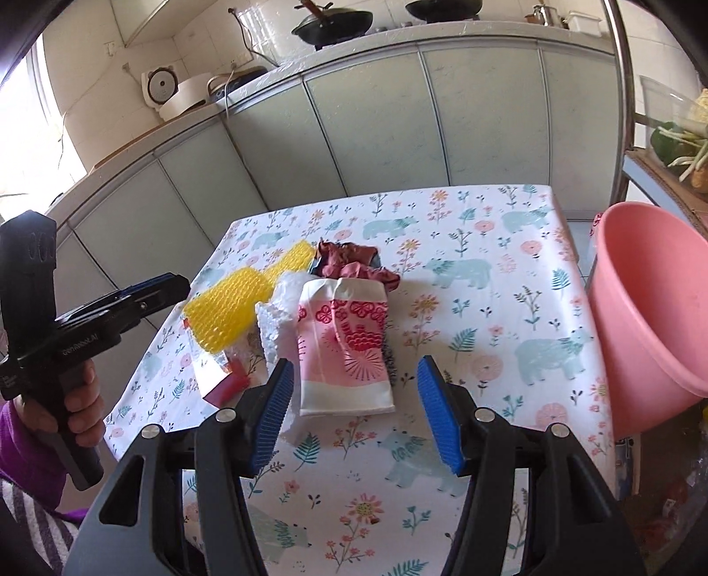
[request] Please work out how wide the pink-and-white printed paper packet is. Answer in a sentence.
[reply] Measured across, the pink-and-white printed paper packet comes to 5.0 cm.
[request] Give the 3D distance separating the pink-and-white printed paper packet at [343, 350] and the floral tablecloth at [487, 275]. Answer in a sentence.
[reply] The actual distance between the pink-and-white printed paper packet and the floral tablecloth is close to 15.6 cm.
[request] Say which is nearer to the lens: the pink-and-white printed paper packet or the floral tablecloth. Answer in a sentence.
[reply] In this photo, of the pink-and-white printed paper packet and the floral tablecloth, the one closer to the camera is the pink-and-white printed paper packet.
